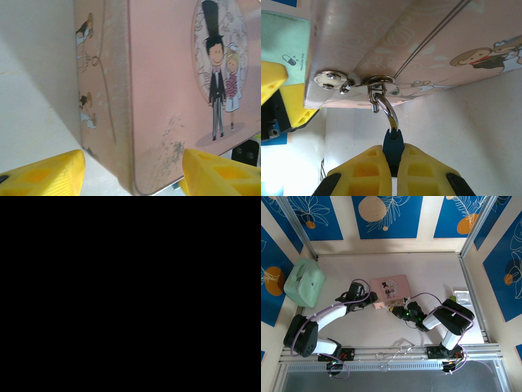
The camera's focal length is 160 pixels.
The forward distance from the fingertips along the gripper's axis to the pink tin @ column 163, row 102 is 1.1 inches.
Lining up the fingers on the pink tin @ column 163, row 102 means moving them 0.8 inches to the right and 0.9 inches up.
